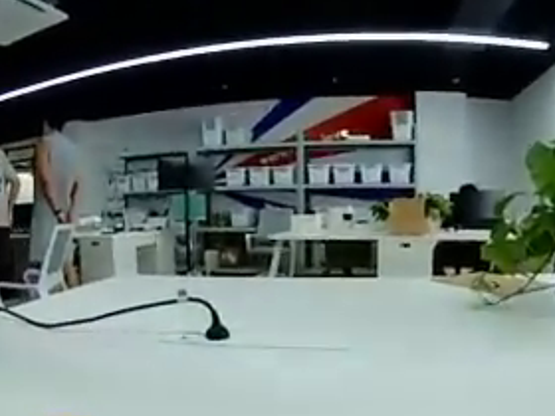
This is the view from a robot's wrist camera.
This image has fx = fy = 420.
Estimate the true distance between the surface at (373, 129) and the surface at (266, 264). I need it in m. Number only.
2.151
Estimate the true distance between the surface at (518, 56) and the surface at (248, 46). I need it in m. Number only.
3.095
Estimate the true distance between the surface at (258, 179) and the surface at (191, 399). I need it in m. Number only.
4.873
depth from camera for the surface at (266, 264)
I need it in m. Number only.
4.937
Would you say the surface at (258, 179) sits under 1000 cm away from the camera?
Yes
